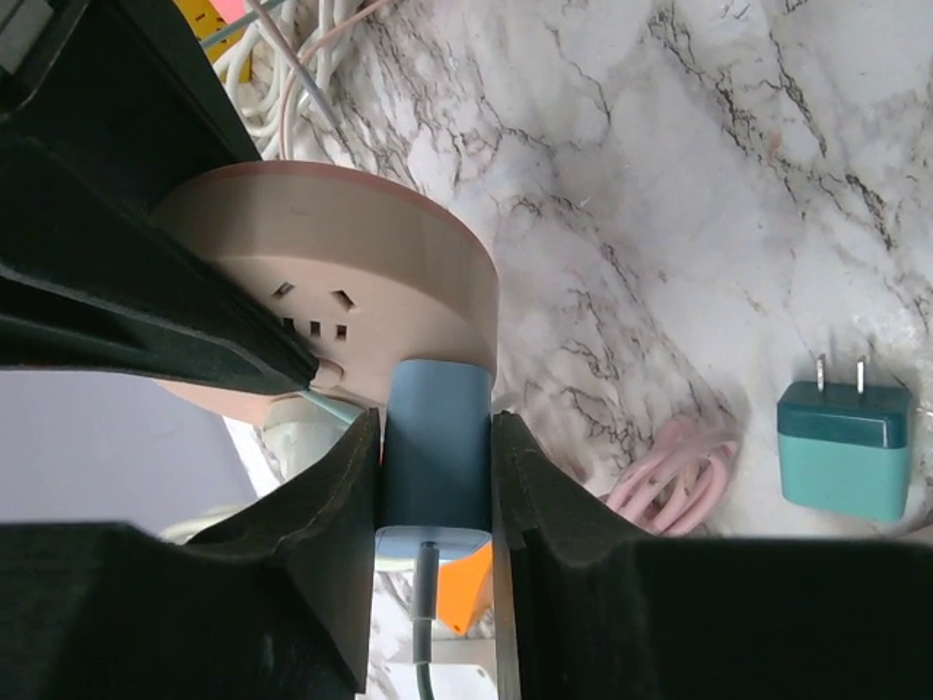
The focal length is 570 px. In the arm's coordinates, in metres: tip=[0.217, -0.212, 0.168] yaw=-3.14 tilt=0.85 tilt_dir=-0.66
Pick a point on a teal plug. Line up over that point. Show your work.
Teal plug: at (843, 433)
Spot straight below the gripper: (687, 300)
Offset right in the picture ≈ 0.072 m
Offset up in the picture ≈ -0.029 m
Picture right, in the arm's axes = (cos(yaw), sin(yaw)) = (cos(-3.14), sin(-3.14)) = (-1.000, -0.002)
Picture up, in the arm's axes = (-sin(yaw), cos(yaw)) = (0.002, -1.000)
Move = offset right × picture right + offset up × picture up = 0.072 × (-1.000, -0.002) + (-0.029) × (0.002, -1.000) = (-0.072, 0.029) m
Target = tip + move = (0.217, -0.212) + (-0.072, 0.029) = (0.145, -0.183) m
Length of the move = √((-0.072)² + 0.029²) = 0.078 m
Already lined up (within 0.02 m)? 0.078 ≥ 0.02, so no
